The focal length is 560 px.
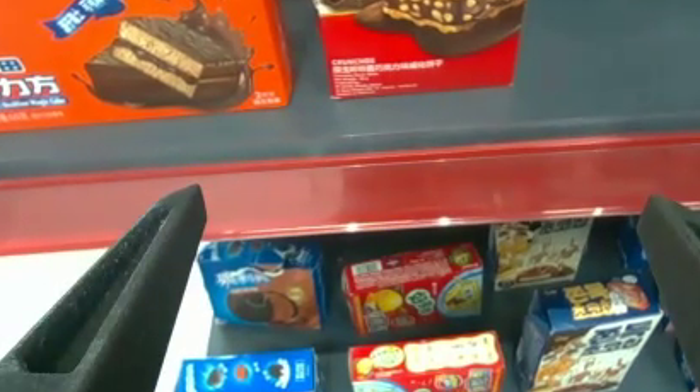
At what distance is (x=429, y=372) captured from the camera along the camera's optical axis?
501 millimetres

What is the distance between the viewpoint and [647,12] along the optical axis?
0.33 metres

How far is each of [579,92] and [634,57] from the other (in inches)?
1.84

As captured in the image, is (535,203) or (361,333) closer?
(535,203)

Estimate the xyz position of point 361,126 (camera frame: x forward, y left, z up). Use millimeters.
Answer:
(270, -6, 32)

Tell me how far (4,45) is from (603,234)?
2.039ft

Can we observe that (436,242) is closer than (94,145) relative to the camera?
No

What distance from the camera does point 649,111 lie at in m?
0.27

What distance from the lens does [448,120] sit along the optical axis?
270 mm

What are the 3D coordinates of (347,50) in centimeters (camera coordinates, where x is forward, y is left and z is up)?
(26.1, 0.1, 6.6)

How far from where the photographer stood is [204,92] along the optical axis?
27.1cm

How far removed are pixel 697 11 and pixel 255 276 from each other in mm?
446

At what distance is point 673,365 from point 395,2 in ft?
1.68

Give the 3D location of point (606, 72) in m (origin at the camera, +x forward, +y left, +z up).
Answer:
(0.289, -0.134, 0.064)

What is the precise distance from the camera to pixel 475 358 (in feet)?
1.65

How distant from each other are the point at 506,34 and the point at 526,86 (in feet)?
0.12

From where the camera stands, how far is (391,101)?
0.28m

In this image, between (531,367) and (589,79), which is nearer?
(589,79)

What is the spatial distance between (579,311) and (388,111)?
0.29 m

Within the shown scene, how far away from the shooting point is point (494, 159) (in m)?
0.26

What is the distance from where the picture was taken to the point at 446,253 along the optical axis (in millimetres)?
579
